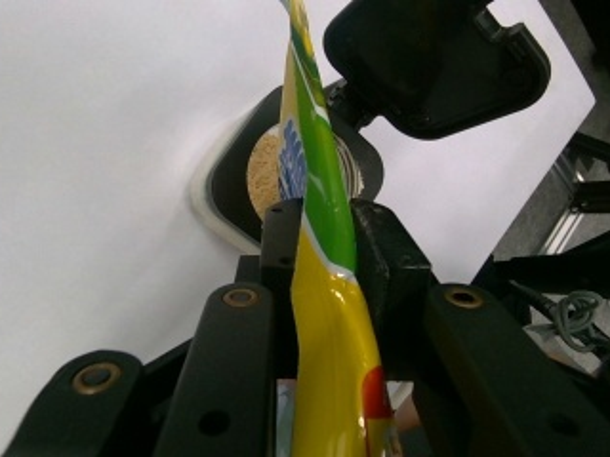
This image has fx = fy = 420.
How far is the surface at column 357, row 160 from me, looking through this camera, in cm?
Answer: Roughly 20.7 centimetres from the viewpoint.
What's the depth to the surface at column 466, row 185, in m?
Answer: About 0.344 metres.
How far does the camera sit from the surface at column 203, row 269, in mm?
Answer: About 259 millimetres.
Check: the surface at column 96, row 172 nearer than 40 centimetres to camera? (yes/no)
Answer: Yes.
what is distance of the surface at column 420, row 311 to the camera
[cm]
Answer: Looks like 8.4 centimetres.
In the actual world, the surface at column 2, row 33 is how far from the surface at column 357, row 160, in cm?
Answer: 19.8 centimetres or so.
